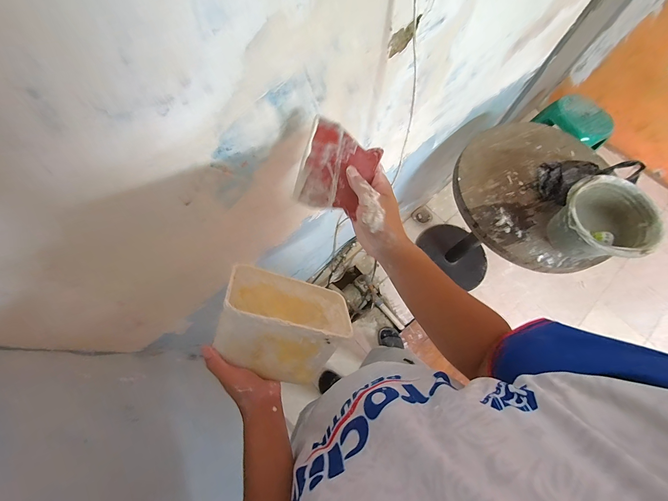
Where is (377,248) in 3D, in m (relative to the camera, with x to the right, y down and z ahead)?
(0.058, -0.003, 0.378)

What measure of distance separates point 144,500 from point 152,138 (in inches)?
20.92

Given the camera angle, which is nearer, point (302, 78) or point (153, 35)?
point (153, 35)

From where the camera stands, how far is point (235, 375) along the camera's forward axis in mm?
413

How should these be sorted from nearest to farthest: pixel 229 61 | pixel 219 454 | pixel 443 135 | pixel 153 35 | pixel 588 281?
pixel 153 35 < pixel 229 61 < pixel 219 454 < pixel 443 135 < pixel 588 281

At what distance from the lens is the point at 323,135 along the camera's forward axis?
0.395m

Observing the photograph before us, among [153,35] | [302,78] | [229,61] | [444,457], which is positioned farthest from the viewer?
[302,78]

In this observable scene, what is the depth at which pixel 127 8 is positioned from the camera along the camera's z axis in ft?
0.714

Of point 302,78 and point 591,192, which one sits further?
point 591,192

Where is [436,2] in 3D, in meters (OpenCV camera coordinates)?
(0.167, -0.402, 0.458)

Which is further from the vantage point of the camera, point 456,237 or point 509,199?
point 456,237

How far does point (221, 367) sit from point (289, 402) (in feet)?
3.472

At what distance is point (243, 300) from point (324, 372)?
111.3cm

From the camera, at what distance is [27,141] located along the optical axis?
235 mm

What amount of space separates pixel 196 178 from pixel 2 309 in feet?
0.872

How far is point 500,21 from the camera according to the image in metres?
0.690

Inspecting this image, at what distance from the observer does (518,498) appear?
16.8 cm

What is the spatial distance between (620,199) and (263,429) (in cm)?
113.0

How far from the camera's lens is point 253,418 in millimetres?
409

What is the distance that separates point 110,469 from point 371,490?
0.429m

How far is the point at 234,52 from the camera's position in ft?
0.984

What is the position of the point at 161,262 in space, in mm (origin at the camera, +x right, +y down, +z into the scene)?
(-301, 22, 494)

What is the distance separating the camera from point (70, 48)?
0.697ft
